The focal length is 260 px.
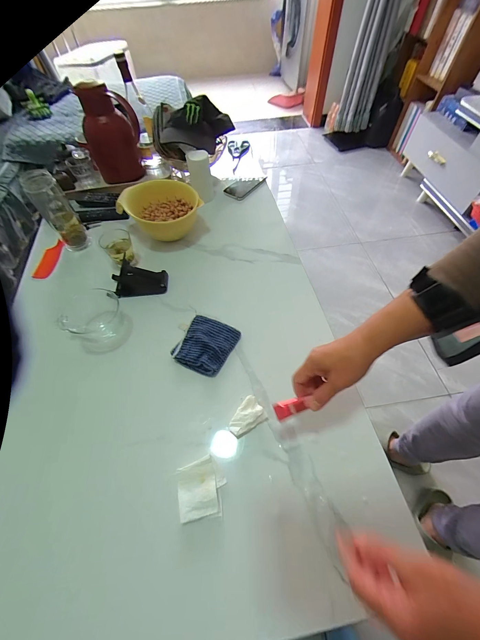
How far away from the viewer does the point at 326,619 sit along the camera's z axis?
334 mm

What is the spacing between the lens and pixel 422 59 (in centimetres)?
160.2

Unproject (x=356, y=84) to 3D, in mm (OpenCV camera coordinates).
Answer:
(798, -1613, 1812)

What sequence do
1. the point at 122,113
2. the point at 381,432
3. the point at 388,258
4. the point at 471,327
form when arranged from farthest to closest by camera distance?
1. the point at 388,258
2. the point at 381,432
3. the point at 122,113
4. the point at 471,327

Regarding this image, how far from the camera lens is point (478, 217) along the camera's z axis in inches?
47.96

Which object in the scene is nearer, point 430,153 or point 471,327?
point 471,327

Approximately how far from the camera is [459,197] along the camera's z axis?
1.34 metres

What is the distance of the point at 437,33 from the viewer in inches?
59.14

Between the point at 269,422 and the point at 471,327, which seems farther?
the point at 269,422

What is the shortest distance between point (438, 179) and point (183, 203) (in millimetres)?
1449

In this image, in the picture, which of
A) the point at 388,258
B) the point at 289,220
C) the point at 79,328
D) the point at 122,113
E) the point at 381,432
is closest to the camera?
the point at 79,328

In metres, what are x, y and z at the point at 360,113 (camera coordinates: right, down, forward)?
(0.888, -1.518, 1.947)

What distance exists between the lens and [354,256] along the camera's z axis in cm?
139.5

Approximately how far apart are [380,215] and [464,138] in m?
0.50

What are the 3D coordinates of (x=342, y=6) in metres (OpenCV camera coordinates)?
(0.683, -2.081, 1.753)

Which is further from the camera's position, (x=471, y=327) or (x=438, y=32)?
(x=438, y=32)

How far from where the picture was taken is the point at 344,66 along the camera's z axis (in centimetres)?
198.4

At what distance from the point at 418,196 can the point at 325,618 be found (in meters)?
2.02

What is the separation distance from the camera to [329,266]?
4.460ft

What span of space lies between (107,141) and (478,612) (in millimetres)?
1150

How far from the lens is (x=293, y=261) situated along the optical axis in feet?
2.20

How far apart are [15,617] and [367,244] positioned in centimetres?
168.5

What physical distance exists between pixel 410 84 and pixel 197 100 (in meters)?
1.81
